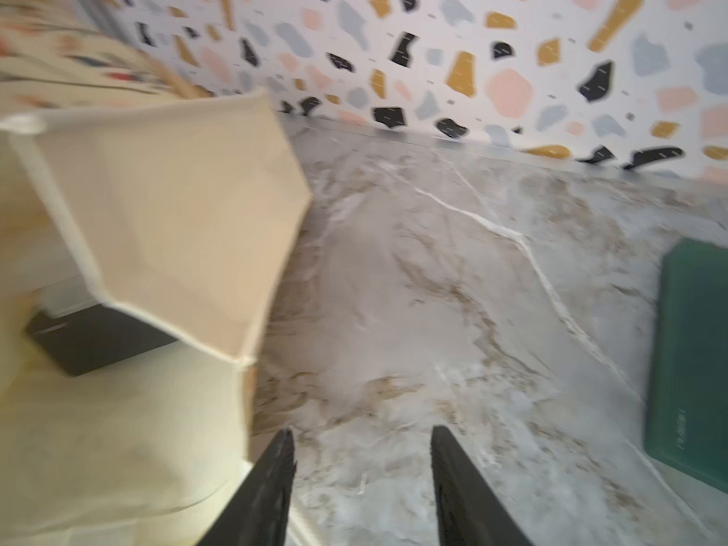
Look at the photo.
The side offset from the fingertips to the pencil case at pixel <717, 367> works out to 28.3 centimetres to the right.
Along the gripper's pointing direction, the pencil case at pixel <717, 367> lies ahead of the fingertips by 12.9 centimetres.
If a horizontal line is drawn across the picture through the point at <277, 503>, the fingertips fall above it.
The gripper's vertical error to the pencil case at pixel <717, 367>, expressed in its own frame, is 8.9 centimetres down.
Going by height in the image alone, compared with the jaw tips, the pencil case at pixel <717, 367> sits higher.
